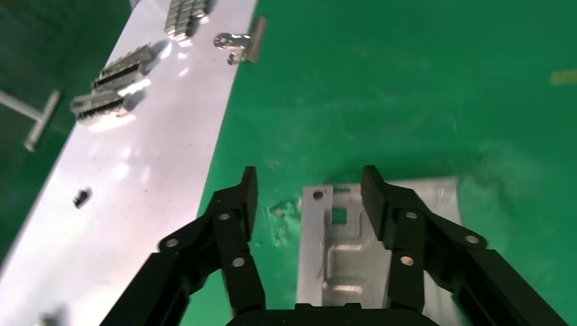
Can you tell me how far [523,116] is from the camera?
227 millimetres

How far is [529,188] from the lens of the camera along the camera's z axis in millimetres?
205

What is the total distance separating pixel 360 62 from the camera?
0.302 meters

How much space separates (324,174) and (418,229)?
15.2cm

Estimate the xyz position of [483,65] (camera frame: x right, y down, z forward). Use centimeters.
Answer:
(17.0, -8.9, 25.7)

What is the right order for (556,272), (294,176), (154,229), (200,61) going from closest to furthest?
1. (556,272)
2. (294,176)
3. (154,229)
4. (200,61)

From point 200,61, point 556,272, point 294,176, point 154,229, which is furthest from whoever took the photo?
point 200,61

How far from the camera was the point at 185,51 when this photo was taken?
0.608 metres

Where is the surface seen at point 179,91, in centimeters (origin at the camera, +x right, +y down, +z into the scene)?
(-20.8, -14.3, 55.8)

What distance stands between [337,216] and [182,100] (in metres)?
0.420

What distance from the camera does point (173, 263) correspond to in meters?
0.097

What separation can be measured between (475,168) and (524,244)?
6.0 centimetres

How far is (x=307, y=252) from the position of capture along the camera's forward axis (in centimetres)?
22.8

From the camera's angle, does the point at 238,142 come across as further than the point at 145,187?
No

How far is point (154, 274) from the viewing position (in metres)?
0.092

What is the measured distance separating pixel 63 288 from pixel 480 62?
2.014 feet

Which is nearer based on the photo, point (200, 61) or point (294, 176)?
point (294, 176)

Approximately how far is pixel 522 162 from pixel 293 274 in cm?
18.8

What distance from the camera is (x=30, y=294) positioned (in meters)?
0.466

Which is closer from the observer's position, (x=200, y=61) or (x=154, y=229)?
(x=154, y=229)

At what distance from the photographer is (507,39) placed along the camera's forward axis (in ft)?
0.856

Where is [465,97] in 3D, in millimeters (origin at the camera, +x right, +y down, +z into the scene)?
(150, -59, 249)

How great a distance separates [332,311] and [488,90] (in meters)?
0.253
